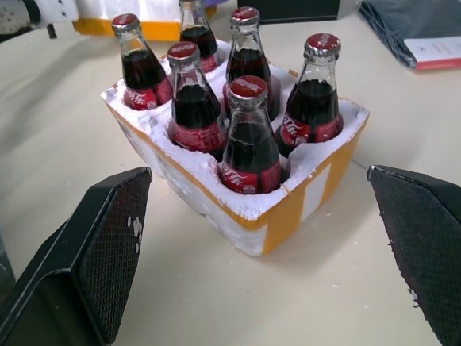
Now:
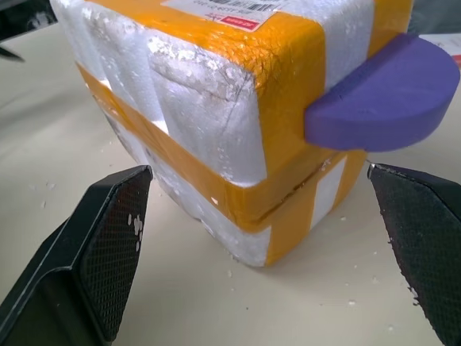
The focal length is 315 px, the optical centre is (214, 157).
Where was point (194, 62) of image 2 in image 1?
moved
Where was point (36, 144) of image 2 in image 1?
[50, 145]
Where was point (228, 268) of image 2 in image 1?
[230, 257]
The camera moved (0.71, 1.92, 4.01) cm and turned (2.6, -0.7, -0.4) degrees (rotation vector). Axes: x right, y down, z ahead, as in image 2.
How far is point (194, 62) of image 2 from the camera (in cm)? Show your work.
In image 1: it moved, so can't triangulate
Depth: about 11.6 cm
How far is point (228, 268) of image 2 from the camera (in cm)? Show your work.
In image 1: (230, 257)
Lens distortion: small
With the camera's turn undone = (230, 257) rotated by (-2.6, 0.7, 0.4) degrees = (233, 273)
Disparity in x = 233 - 228 = 5 px, too small to triangulate
Depth: about 27.3 cm
